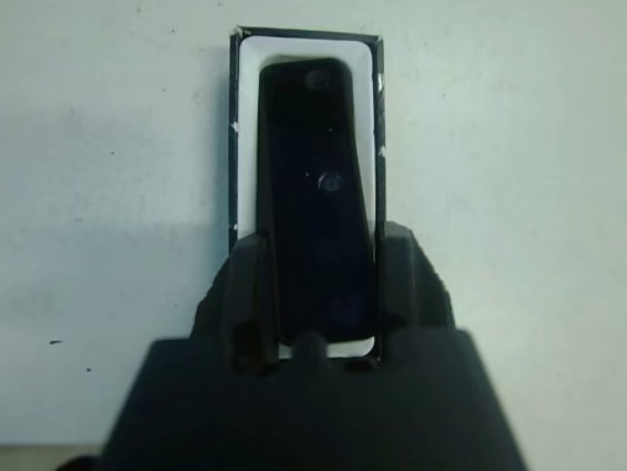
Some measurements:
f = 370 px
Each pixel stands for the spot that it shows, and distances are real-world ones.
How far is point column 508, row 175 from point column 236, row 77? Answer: approximately 11.0 cm
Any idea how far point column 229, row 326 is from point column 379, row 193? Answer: approximately 6.6 cm
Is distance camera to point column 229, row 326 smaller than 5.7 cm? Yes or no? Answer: no
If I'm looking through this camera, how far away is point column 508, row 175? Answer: approximately 14.8 cm
